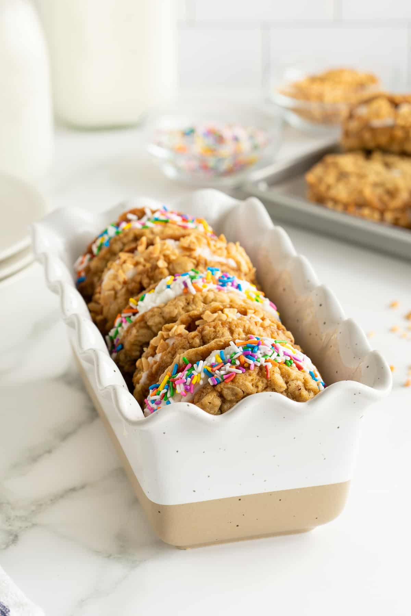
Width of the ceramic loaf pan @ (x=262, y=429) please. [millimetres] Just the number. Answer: 132
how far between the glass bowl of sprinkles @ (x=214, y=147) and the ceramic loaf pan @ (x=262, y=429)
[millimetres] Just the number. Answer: 571
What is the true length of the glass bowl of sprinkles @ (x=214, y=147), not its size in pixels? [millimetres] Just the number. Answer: 125
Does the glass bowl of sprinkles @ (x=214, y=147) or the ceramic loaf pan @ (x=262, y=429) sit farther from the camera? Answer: glass bowl of sprinkles
